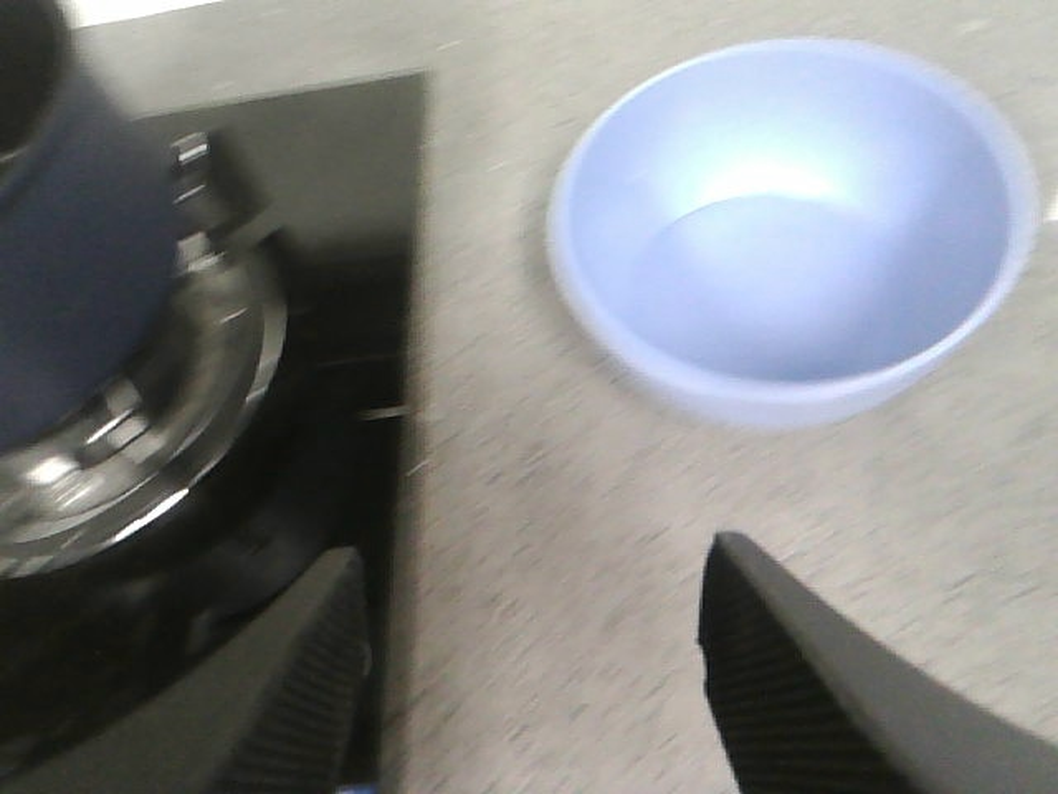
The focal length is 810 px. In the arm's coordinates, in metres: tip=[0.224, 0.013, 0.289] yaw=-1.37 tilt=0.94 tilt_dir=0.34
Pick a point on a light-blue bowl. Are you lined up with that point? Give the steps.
Light-blue bowl: at (787, 224)
Where the gripper would land if it went straight down: (644, 758)
Offset right in the picture ≈ 0.082 m
Offset up in the picture ≈ 0.196 m
Picture right, in the arm's axes = (cos(yaw), sin(yaw)) = (cos(-1.37), sin(-1.37)) = (0.199, -0.980)
Picture up, in the arm's axes = (-sin(yaw), cos(yaw)) = (0.980, 0.199)
Move = offset right · picture right + offset up · picture up = 0.082 · (0.199, -0.980) + 0.196 · (0.980, 0.199) = (0.208, -0.041) m
New position = tip + move = (0.224, 0.013) + (0.208, -0.041) = (0.432, -0.028) m
Length of the move = √(0.208² + (-0.041)²) = 0.212 m
Lined up (within 0.02 m)? 0.212 ≥ 0.02, so no
